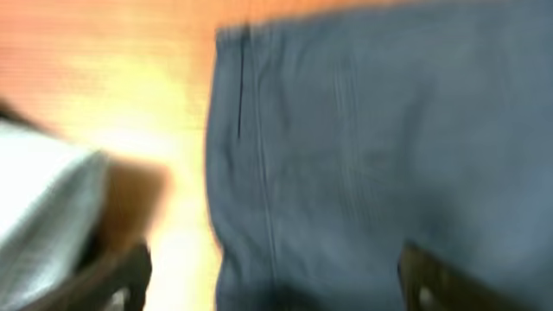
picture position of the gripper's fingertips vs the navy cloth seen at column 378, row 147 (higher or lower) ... Lower.
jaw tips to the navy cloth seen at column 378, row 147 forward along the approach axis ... 4.3 inches.
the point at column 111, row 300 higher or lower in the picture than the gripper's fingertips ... Lower.
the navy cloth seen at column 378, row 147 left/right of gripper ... Right.
